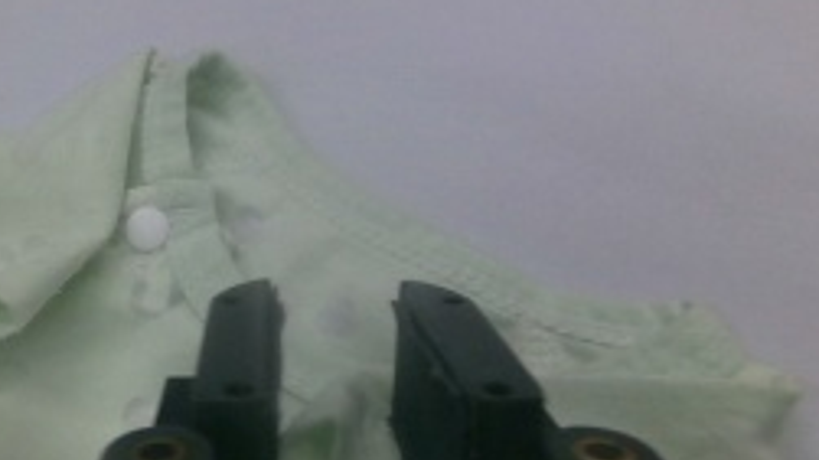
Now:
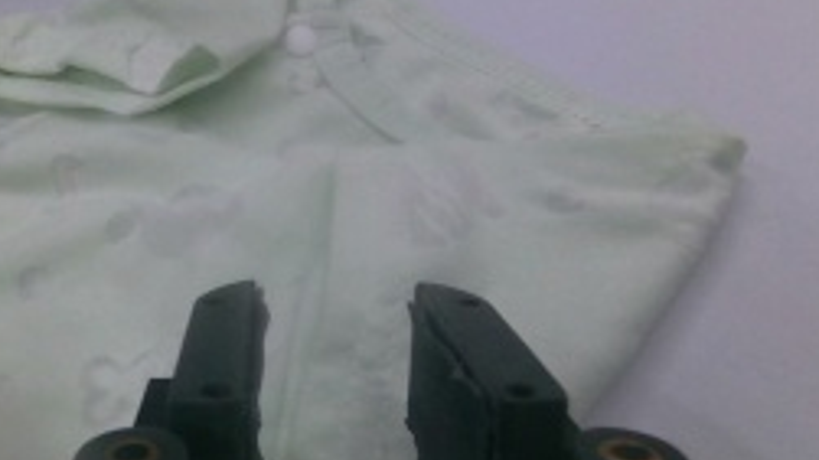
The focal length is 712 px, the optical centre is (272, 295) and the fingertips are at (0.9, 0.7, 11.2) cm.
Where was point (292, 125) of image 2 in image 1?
[141, 370]
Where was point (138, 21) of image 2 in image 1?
out of view
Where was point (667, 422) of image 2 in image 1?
out of view
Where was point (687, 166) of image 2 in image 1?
[722, 441]
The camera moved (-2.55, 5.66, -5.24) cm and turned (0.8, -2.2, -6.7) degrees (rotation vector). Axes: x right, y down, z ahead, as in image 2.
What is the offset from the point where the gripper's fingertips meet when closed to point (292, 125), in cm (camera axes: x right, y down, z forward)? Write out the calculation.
Same point in image 1: (141, 370)
Lens distortion: small
Without the rotation = (141, 370) rotated by (-0.8, 2.2, 6.7) degrees = (160, 365)
Parallax in y = 365 - 125 = 240 px
Pixels from centre = 365 - 295 = 70 px
Depth = (focal length × move down - pixels from centre × move ahead) / parallax = (712 × 5.66 - 70 × (-5.24)) / 240 = (4029.92 - (-366.8)) / 240 = 4396.72 / 240 = 18.3 cm
Right of the camera = (x - centre x) × depth / focal length = (292 - 272) × 18.3 / 712 = 0.5 cm
Down from the camera = (y - centre y) × depth / focal length = (125 - 295) × 18.3 / 712 = -4.4 cm
From the fingertips = (right, down, depth) - fingertips = (0.5, -4.4, 18.3) - (0.9, 0.7, 11.2) = (-0.4, -5.1, 7.1) cm
Is that point where the fingertips would close? no
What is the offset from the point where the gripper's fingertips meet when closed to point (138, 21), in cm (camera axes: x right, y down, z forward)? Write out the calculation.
Same point in image 1: out of view, so can't triangulate
Depth ≈ 20.6 cm
Right of the camera = (x - centre x) × depth / focal length = (138 - 272) × 20.6 / 712 = -3.9 cm
Down from the camera = (y - centre y) × depth / focal length = (21 - 295) × 20.6 / 712 = -7.9 cm
From the fingertips = (right, down, depth) - fingertips = (-3.9, -7.9, 20.6) - (0.9, 0.7, 11.2) = (-4.8, -8.6, 9.4) cm
Is that point where the fingertips would close? no
